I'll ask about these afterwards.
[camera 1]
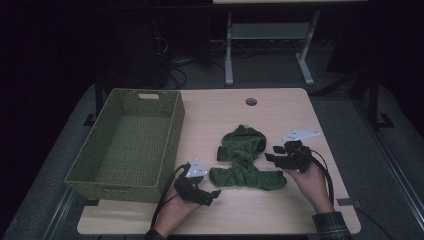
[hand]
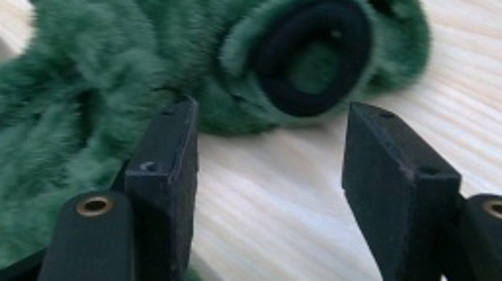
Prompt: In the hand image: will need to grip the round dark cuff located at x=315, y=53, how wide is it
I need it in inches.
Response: 1.8 inches

